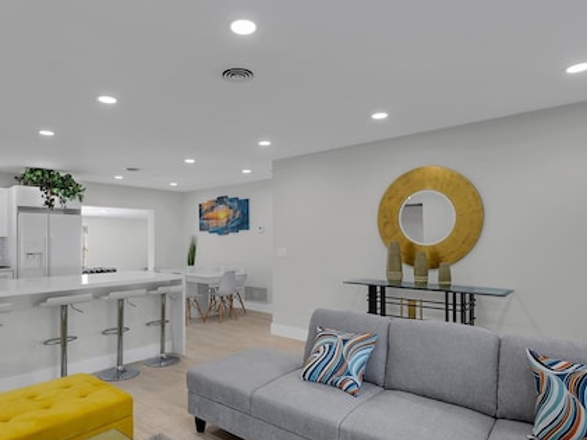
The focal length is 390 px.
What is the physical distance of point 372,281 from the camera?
166 inches

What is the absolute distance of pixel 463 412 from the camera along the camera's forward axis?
80.8 inches

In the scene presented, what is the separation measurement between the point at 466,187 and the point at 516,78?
1.27 meters

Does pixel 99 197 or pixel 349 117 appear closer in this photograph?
pixel 349 117

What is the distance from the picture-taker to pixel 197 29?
2126 mm

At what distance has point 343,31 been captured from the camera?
2202mm

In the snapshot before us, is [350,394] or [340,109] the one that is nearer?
[350,394]

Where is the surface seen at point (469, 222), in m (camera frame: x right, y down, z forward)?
(1.70, 0.03, 4.00)

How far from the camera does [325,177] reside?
504 cm

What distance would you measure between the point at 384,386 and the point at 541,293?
2.07 meters

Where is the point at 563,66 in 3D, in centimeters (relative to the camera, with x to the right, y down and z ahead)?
(174, -99, 277)

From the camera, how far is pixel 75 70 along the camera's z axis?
2556mm

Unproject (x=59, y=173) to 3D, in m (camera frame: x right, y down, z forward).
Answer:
(-3.65, -0.72, 5.94)

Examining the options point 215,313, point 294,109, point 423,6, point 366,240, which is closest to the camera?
point 423,6

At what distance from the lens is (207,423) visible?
270 cm

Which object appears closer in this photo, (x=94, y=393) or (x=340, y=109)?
(x=94, y=393)

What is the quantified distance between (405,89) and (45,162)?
15.9 ft

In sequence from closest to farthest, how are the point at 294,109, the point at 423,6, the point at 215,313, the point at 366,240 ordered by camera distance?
the point at 423,6, the point at 294,109, the point at 366,240, the point at 215,313

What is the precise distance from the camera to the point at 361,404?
2.12 m

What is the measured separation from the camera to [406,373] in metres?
2.34

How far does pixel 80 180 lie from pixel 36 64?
4866mm

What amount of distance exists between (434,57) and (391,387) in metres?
2.04

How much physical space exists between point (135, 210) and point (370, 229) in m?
5.25
